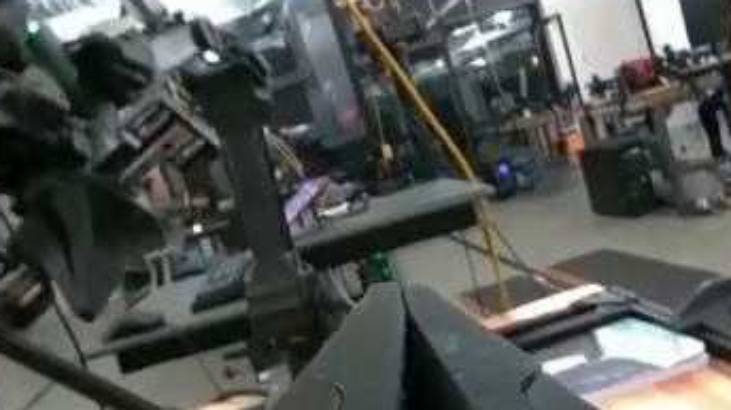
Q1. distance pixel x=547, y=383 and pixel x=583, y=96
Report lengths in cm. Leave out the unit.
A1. 559.4

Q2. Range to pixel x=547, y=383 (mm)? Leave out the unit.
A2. 72

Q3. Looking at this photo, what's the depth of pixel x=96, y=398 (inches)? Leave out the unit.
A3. 27.8

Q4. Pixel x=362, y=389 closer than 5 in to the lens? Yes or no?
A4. yes

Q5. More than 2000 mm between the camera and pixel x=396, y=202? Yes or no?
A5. no

